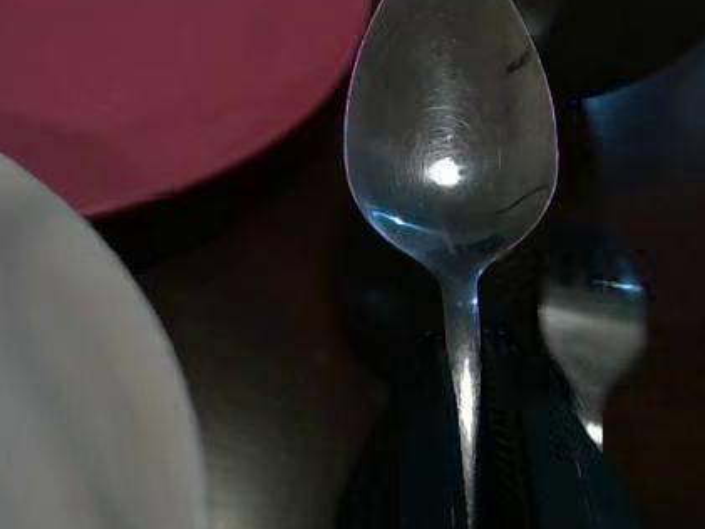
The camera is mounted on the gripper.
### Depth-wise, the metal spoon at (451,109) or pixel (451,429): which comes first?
Pixel (451,429)

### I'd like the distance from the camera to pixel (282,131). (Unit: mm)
163 mm

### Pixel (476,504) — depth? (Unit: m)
0.078 m

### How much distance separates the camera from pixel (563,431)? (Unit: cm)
7.6 cm

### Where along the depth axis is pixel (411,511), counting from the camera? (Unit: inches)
2.7 in

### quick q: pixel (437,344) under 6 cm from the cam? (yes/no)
No

